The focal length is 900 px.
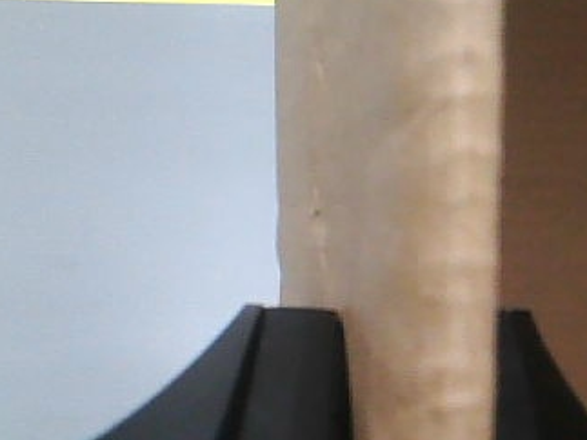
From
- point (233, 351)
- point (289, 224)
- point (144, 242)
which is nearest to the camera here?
point (233, 351)

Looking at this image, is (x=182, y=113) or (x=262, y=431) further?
(x=182, y=113)

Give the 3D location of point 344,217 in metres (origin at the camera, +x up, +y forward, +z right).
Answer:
(0.000, 0.109, 0.006)

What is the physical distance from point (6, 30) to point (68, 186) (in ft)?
1.593

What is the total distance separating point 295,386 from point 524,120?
241 mm

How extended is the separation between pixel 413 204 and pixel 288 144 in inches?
4.33

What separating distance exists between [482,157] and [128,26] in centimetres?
192.7

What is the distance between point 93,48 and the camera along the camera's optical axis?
181.8 cm

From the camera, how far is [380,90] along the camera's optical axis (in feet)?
0.291

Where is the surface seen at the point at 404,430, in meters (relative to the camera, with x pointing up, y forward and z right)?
(-0.019, 0.084, 0.010)

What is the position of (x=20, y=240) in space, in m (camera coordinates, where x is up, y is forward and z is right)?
(-0.031, 1.468, -0.428)

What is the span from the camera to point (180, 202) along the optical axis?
63.27 inches

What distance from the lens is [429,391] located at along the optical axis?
8.2cm

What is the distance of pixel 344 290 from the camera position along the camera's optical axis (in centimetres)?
10.9

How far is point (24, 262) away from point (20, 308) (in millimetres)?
114

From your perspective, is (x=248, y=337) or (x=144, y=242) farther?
(x=144, y=242)

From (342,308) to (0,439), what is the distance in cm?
121.5

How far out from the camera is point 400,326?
8.6 centimetres

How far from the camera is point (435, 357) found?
8.2 cm

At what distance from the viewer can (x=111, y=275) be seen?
56.53 inches

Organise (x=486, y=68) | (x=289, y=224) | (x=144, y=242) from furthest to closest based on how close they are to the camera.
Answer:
(x=144, y=242) > (x=289, y=224) > (x=486, y=68)

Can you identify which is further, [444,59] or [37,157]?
[37,157]

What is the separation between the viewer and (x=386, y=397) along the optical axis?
0.287ft
